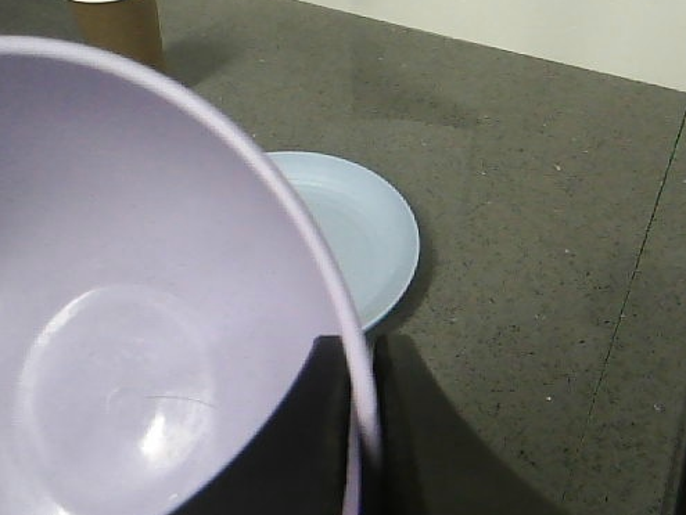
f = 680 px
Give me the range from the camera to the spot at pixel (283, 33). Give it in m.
Approximately 0.829 meters

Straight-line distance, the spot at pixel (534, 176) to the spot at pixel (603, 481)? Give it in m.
Approximately 0.294 meters

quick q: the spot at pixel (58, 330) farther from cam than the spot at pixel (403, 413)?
Yes

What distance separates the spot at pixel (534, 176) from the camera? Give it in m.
Approximately 0.629 meters

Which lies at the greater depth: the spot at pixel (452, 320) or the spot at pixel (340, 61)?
The spot at pixel (340, 61)

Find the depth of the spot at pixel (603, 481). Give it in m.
Approximately 0.426 meters

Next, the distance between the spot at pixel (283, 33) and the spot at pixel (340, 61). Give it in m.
Approximately 0.096 meters

